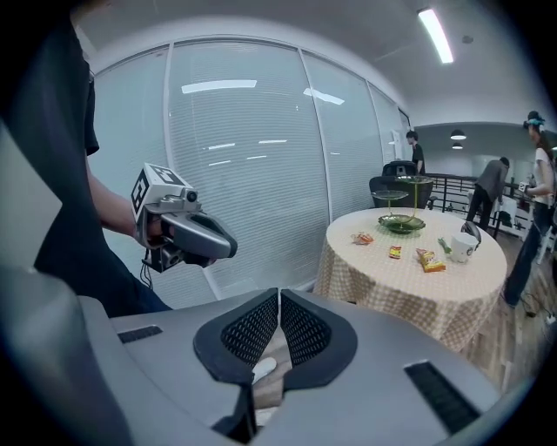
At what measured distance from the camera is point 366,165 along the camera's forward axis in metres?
1.265

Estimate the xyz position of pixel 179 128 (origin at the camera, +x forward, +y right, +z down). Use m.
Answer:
(0.575, -0.607, -0.577)

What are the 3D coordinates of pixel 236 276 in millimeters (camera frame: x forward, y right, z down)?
(917, -326, 397)

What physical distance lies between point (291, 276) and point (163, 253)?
3.607ft

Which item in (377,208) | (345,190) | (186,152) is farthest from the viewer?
(345,190)

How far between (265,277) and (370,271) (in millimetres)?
829

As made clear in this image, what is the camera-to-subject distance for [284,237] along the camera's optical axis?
1.015 metres

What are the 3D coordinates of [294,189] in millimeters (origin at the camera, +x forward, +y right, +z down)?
(971, 112, -259)

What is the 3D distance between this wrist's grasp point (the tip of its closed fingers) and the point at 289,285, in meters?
1.164

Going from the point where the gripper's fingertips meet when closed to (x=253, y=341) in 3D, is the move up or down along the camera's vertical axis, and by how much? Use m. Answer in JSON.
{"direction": "down", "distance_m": 0.022}

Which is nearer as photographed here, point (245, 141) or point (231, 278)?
point (245, 141)

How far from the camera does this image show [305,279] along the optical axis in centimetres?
121.4

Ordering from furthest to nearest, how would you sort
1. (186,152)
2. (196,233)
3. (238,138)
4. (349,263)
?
(238,138) > (186,152) > (349,263) > (196,233)

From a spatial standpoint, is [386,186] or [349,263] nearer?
[349,263]

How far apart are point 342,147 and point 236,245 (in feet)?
4.427

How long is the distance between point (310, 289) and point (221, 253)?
136.0 centimetres

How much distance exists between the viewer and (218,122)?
2.171 feet

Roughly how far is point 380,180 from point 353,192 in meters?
0.346

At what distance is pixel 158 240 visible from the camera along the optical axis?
153mm

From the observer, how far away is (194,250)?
5.60 inches

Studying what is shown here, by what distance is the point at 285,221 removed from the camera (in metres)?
0.996

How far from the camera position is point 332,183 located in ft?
3.613

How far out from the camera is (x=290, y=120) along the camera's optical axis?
2.758 ft

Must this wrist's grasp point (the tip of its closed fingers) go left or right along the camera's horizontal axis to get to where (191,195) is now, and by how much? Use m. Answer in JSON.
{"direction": "left", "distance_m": 0.137}

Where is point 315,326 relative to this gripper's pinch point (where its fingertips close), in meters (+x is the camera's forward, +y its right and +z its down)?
(-0.048, 0.026, 0.002)

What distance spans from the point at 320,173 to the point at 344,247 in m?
0.733

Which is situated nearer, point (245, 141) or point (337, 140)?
point (245, 141)
